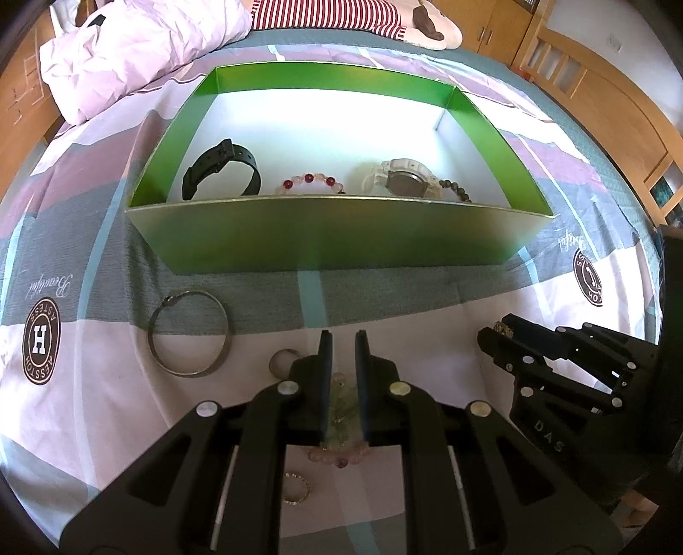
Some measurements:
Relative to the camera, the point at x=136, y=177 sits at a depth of 17.8 centimetres.
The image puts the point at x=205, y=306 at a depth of 15.3 centimetres.
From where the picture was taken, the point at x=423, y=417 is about 6.3 centimetres away.
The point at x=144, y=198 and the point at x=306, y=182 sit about 13.3 centimetres from each other.
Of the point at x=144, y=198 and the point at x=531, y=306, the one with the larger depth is the point at x=531, y=306.
